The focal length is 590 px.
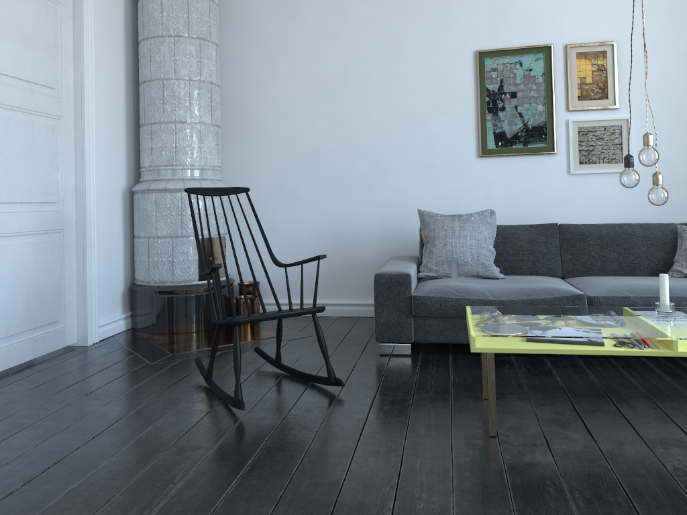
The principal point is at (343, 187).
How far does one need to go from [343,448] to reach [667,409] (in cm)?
140

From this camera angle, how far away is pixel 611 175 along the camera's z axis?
170 inches

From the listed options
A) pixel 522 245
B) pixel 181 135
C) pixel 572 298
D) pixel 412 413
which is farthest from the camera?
pixel 181 135

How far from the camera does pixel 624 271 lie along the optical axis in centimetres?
387

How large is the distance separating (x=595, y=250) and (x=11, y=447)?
343 cm

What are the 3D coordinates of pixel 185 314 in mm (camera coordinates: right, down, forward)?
(-1116, 903, 4174)

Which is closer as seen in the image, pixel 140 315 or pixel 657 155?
pixel 657 155

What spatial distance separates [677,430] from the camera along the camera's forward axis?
2256mm

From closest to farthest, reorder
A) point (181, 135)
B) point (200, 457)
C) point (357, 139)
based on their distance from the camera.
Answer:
point (200, 457), point (181, 135), point (357, 139)

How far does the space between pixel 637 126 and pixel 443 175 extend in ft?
4.69

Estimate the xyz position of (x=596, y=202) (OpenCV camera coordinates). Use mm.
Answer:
(1853, 111, 4334)

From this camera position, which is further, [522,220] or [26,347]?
[522,220]

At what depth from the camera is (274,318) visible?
2699 millimetres

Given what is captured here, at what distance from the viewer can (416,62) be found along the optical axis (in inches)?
181

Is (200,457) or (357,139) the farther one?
(357,139)

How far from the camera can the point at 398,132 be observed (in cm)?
460

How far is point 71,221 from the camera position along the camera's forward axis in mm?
3848

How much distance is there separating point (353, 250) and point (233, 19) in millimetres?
2134

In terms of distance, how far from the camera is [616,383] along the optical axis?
284 cm

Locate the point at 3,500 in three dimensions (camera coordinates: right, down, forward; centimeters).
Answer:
(-106, 98, 184)

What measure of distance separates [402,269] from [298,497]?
1.87 metres

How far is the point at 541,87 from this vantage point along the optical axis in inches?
174

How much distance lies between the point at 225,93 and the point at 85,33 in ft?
4.01
